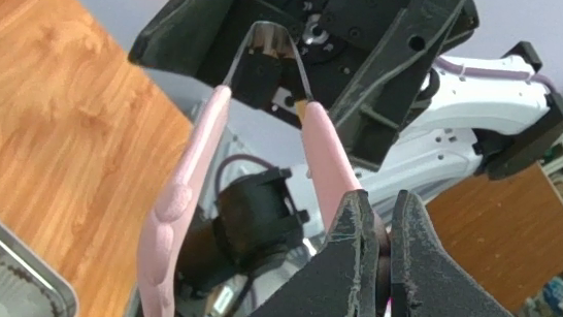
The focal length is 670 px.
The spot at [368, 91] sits 27.6 cm from the camera.
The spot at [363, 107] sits 30.7 cm from the camera.
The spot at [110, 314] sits 61.0 cm from the camera.
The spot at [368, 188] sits 65.2 cm from the camera.
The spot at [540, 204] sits 258.2 cm from the camera.
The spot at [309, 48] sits 34.0 cm from the camera.
